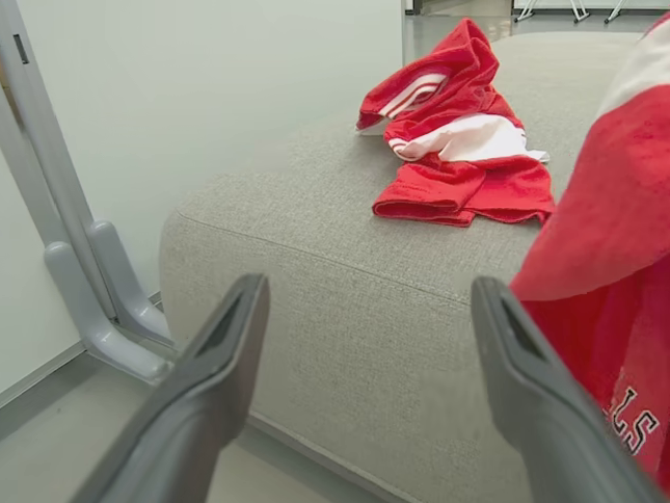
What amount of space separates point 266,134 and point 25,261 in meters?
0.496

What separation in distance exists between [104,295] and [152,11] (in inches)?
16.96

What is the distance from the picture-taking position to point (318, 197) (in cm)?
49.1

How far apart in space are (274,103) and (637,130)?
929mm

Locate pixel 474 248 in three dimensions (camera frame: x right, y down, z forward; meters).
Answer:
(0.109, -0.002, 0.394)

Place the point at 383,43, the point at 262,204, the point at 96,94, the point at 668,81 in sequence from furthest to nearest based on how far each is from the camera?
the point at 383,43, the point at 96,94, the point at 262,204, the point at 668,81

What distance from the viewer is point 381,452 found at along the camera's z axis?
17.78 inches

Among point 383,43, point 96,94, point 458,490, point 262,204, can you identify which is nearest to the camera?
point 458,490

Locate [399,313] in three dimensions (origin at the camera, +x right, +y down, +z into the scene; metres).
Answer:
(0.050, 0.048, 0.393)

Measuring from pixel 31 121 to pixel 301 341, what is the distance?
482 millimetres

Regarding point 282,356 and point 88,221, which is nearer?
point 282,356

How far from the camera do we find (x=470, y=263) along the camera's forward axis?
0.386m

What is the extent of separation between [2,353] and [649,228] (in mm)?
775

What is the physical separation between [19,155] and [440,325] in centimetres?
58.5

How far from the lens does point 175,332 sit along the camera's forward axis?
1.981 feet

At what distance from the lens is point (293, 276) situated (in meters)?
0.450

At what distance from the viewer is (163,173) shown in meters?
0.843

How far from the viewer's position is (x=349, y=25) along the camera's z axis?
3.863 feet

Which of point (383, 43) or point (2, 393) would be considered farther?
point (383, 43)

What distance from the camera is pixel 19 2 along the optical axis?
621 millimetres

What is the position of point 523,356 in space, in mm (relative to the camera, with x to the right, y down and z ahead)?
(31, 18, 84)

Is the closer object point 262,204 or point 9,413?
point 262,204

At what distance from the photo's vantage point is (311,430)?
513mm
